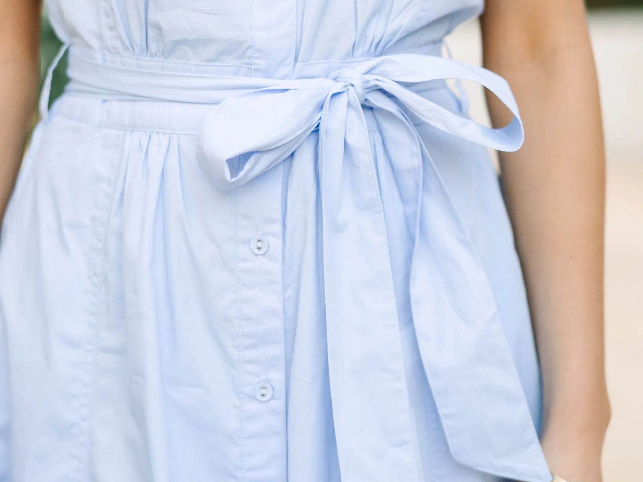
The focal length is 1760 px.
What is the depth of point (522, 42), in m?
1.024
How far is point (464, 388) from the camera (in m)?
0.946
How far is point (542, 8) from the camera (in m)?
1.011
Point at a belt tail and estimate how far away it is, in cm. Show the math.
Pixel: (469, 344)
Endpoints: (423, 150), (504, 477)
Apparent size = √((504 - 423)² + (477 - 150)²) = 337 px
True size ≈ 18.2 cm
Distance = focal length · true size / apparent size = 1760 · 18.2 / 337 = 95.1 cm
